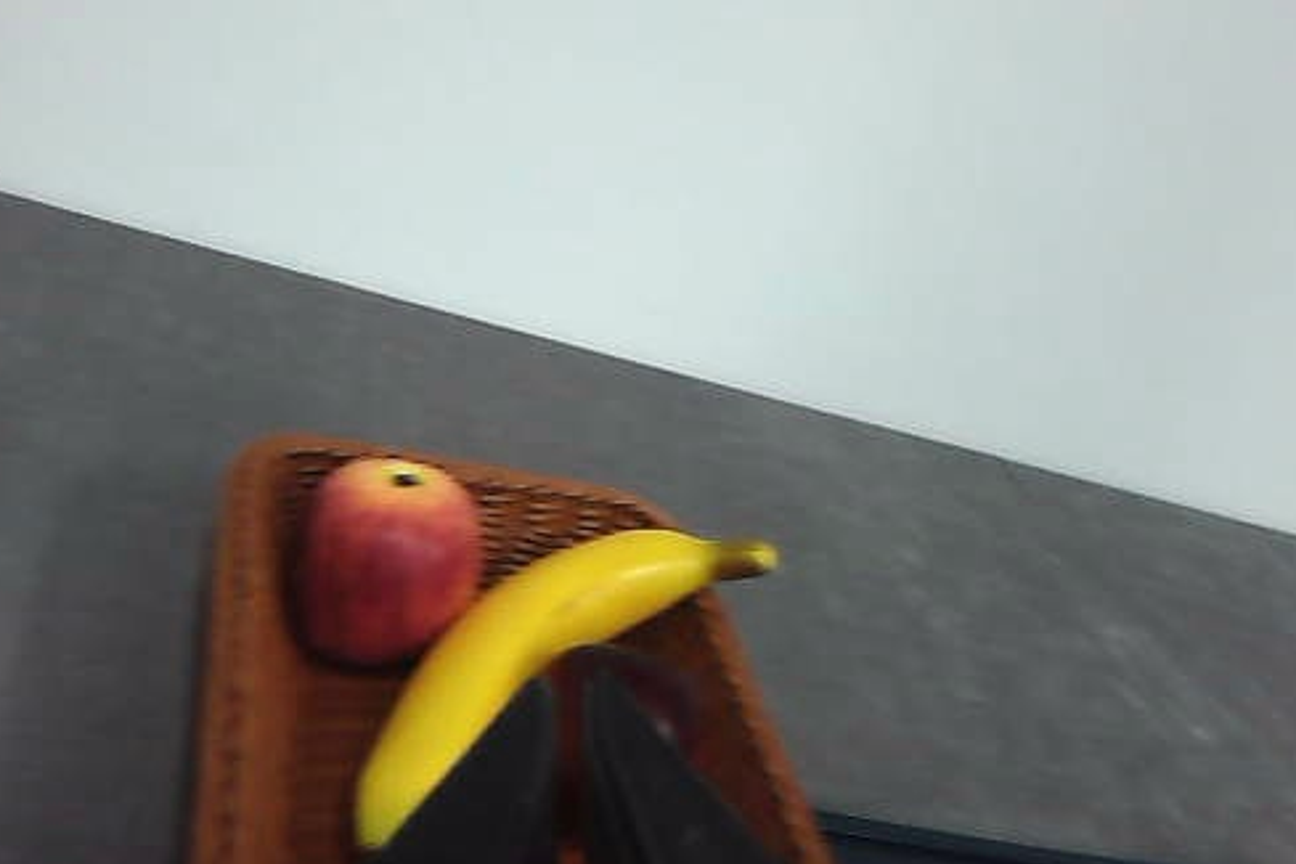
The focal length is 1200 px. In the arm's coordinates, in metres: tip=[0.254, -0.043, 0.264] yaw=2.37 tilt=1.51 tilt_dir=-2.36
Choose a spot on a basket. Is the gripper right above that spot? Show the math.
Basket: pixel (247, 793)
Where the gripper would land: below the picture
Gap right in the picture ≈ -0.036 m
Gap up in the picture ≈ 0.159 m
Picture right, in the arm's axes = (cos(yaw), sin(yaw)) = (cos(2.37), sin(2.37)) = (-0.717, 0.697)
Picture up, in the arm's axes = (-sin(yaw), cos(yaw)) = (-0.697, -0.717)
Move = gap right × picture right + gap up × picture up = -0.036 × (-0.717, 0.697) + 0.159 × (-0.697, -0.717) = (-0.085, -0.139) m
Goal = tip + move = (0.254, -0.043) + (-0.085, -0.139) = (0.169, -0.182) m
Length of the move = √((-0.085)² + (-0.139)²) = 0.163 m
Lined up (within 0.02 m)? 0.163 ≥ 0.02, so no
